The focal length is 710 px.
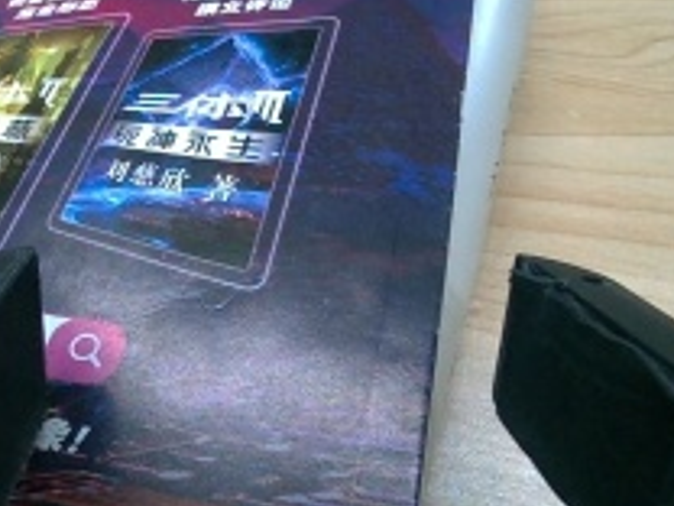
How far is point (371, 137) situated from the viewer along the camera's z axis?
11.2cm

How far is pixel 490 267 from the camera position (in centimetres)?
16.9

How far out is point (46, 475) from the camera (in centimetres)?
7.8

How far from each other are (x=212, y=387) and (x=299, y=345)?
0.039 feet

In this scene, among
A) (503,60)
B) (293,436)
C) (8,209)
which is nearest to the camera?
(293,436)

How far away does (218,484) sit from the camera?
0.076m

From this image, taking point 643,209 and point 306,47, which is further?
point 643,209

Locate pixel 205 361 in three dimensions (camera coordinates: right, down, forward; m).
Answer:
(-0.017, 0.014, 0.087)

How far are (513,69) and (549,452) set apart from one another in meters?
0.104

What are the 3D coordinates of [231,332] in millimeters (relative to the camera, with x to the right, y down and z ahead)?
(-14, 10, 89)

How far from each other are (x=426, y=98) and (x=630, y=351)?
2.22 inches

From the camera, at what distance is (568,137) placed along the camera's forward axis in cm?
19.4

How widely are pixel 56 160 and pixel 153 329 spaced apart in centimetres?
4.9

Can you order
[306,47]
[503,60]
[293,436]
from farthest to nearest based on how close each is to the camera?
[503,60] → [306,47] → [293,436]

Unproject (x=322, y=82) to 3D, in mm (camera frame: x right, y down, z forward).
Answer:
(-3, -30, 128)

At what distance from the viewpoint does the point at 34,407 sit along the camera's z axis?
0.260 ft

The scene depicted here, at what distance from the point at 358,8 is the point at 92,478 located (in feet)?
0.357

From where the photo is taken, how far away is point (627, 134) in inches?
7.64

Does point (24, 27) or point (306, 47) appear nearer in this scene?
point (306, 47)

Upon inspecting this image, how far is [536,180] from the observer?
0.185 metres

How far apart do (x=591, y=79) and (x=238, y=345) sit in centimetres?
15.6

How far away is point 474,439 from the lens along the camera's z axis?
14.3cm

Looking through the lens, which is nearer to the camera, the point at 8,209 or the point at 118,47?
the point at 8,209
